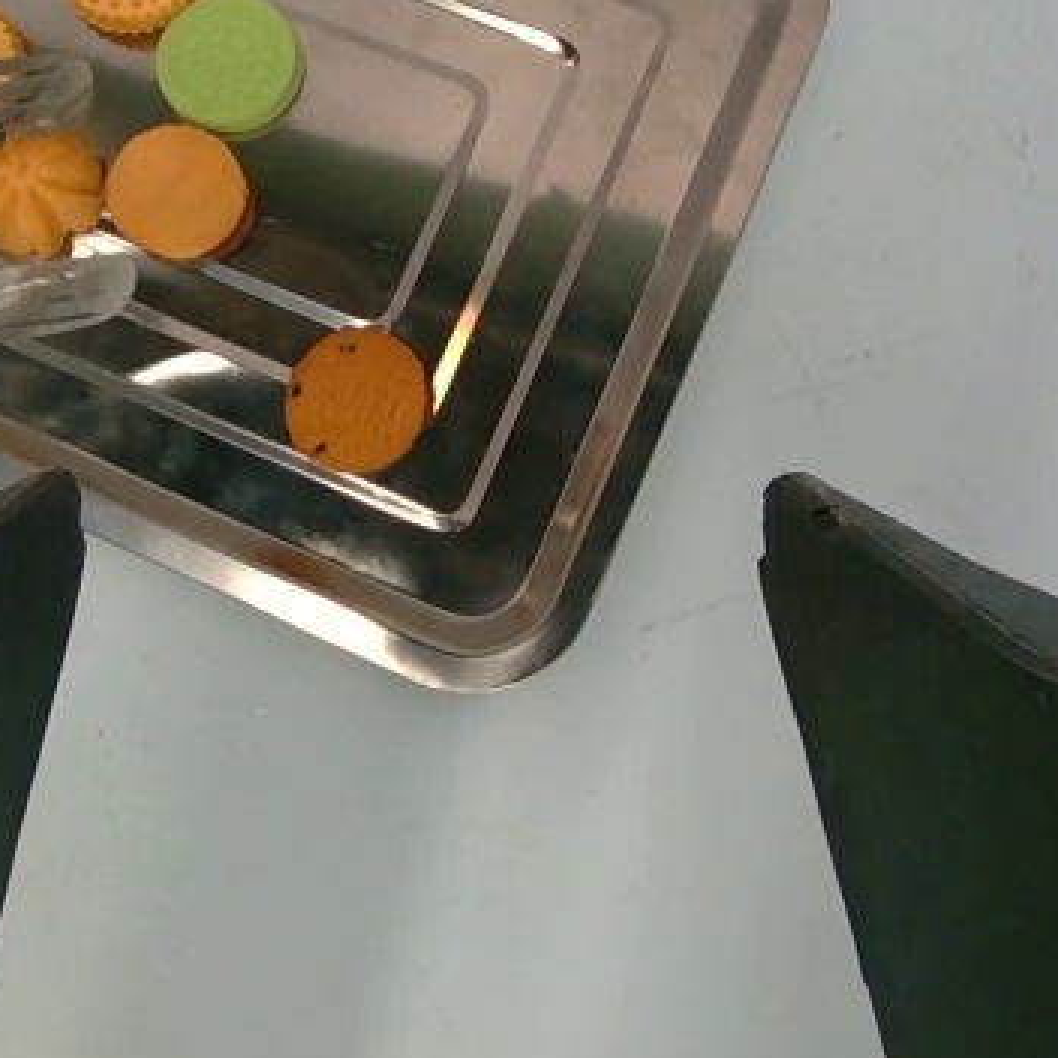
Query: With the small steel tray at <563, 25> as the goal, is the required motion of the green cookie at <226, 49> to the left or to the right in the image?
Result: right
Query: Is the green cookie at <226, 49> too wide to be grasped by fingers that can open only to 0.03 m?
Result: Yes.
Query: Picture-wise, does getting the orange cookie at <362, 389> to the green cookie at <226, 49> require moving it down or up?
Result: up
